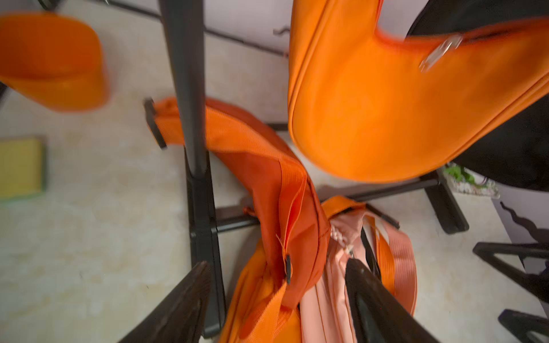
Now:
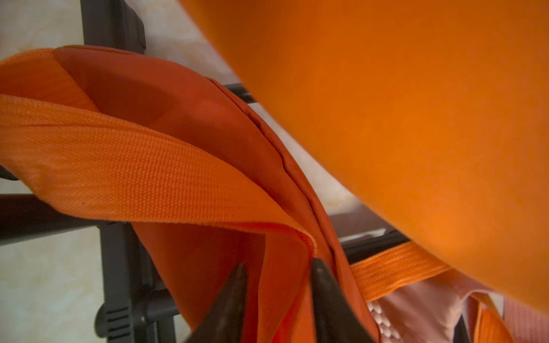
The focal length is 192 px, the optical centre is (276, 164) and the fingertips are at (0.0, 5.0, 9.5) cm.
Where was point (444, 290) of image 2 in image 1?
[355, 216]
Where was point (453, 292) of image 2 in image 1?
[358, 216]
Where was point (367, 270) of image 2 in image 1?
[324, 206]
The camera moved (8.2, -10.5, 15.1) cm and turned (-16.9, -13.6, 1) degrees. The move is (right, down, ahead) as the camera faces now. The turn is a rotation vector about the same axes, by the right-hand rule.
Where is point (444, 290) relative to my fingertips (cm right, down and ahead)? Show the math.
In image 1: (355, 216)
Lens distortion: small
Corrected for the turn = (355, 216) rotated by (16.9, 13.6, -1) degrees = (412, 159)
Disparity in y = 159 - 290 = -131 px
Pixels from centre = 159 - 164 = -5 px
Depth = (focal length × move down - pixels from centre × move ahead) / disparity = (192 × (-10.5) - (-5) × 15.1) / (-131) = (-2016 - (-75.5)) / (-131) = -1940.5 / (-131) = 14.8 cm
Right of the camera ≈ 13.0 cm
Down from the camera ≈ 9.1 cm
From the fingertips = (right, down, depth) - fingertips = (13.0, 9.1, 14.8) - (0.0, 5.0, 9.5) = (13.0, 4.1, 5.3) cm
If I closed now, would that point be between the fingertips? no
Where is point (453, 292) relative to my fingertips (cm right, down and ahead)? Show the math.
In image 1: (358, 216)
Lens distortion: small
Corrected for the turn = (358, 216) rotated by (16.9, 13.6, -1) degrees = (415, 159)
Disparity in y = 159 - 292 = -133 px
Pixels from centre = 159 - 164 = -5 px
Depth = (focal length × move down - pixels from centre × move ahead) / disparity = (192 × (-10.5) - (-5) × 15.1) / (-133) = (-2016 - (-75.5)) / (-133) = -1940.5 / (-133) = 14.6 cm
Right of the camera ≈ 13.5 cm
Down from the camera ≈ 9.1 cm
From the fingertips = (right, down, depth) - fingertips = (13.5, 9.1, 14.6) - (0.0, 5.0, 9.5) = (13.5, 4.1, 5.1) cm
If I closed now, would that point be between the fingertips? no
